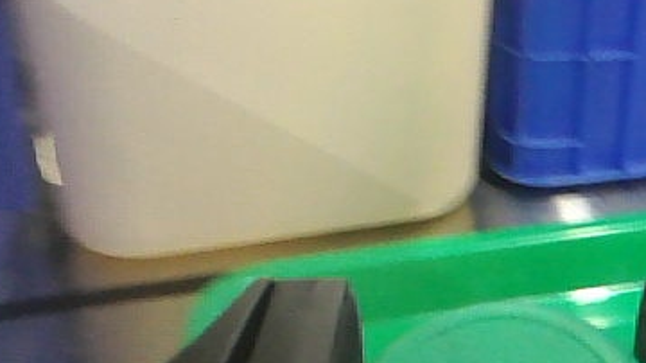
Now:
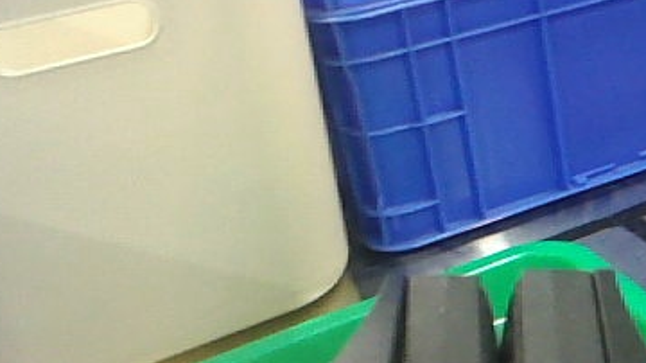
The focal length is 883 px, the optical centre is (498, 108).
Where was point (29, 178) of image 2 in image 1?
[188, 26]
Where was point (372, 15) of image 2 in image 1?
out of view
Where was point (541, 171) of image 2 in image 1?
out of view
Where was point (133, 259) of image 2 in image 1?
[272, 132]
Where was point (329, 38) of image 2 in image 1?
out of view
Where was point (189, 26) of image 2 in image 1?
out of view
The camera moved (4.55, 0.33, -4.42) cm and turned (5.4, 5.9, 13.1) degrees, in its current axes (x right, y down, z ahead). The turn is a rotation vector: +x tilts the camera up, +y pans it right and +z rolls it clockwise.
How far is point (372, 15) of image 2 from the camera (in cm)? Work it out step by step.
Same point in image 1: out of view, so can't triangulate
Depth ~ 52.2 cm
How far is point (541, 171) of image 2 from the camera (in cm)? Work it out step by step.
Same point in image 1: out of view, so can't triangulate
Depth ~ 60.6 cm
